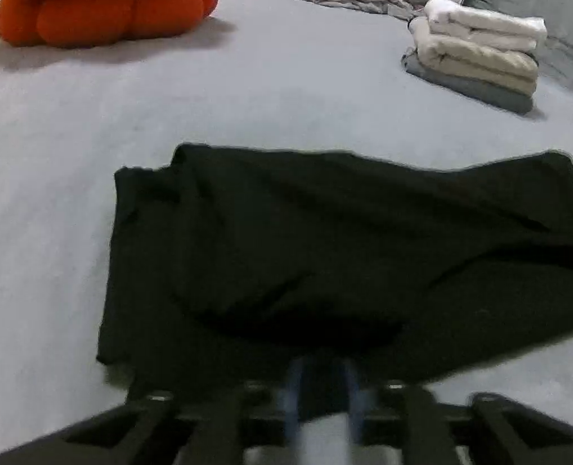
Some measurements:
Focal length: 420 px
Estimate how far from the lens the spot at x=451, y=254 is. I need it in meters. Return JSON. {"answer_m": 0.201}
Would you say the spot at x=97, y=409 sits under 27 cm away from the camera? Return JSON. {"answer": true}
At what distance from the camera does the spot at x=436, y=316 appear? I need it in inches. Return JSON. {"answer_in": 6.8}
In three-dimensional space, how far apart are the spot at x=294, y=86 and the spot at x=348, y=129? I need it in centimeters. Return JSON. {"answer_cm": 9.7}
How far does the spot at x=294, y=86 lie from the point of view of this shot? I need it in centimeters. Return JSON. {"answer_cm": 40.5}
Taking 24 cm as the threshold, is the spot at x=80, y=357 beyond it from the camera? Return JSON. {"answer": false}
